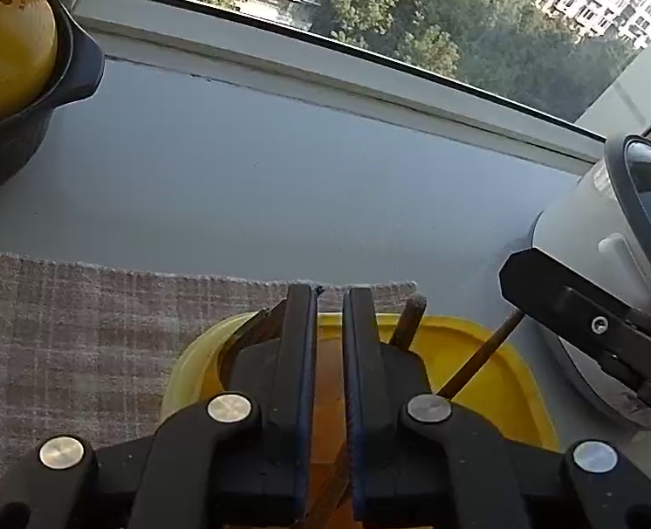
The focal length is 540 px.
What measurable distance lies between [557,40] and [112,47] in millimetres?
494

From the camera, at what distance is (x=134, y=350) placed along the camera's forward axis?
0.918 feet

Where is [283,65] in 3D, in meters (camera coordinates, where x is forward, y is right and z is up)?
(0.468, -0.039, 0.181)

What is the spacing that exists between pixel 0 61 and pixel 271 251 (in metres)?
0.212

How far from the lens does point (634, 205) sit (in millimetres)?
354

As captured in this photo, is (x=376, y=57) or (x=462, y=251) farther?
(x=376, y=57)

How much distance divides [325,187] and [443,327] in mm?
246

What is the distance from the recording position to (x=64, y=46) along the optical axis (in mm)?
267

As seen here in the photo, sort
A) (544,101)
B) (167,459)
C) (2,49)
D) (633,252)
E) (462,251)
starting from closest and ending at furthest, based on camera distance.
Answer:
(167,459), (2,49), (633,252), (462,251), (544,101)

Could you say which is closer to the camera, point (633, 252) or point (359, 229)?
point (633, 252)

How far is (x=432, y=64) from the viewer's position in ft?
1.838

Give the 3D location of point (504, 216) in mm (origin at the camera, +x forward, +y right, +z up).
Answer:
(538, 186, 46)

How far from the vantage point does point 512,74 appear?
599mm

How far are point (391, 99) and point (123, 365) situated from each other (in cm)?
38.9

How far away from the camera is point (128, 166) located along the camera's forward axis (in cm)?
34.3

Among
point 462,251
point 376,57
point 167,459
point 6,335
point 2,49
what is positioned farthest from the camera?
point 376,57

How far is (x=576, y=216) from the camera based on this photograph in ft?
1.366

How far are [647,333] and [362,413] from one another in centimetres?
8.3

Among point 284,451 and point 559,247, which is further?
point 559,247

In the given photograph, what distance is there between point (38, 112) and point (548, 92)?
2.026ft

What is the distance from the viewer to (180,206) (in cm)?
34.8

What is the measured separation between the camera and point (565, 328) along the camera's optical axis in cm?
14.9

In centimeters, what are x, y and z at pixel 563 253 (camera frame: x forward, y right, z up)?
(41.7, 19.6, 0.3)
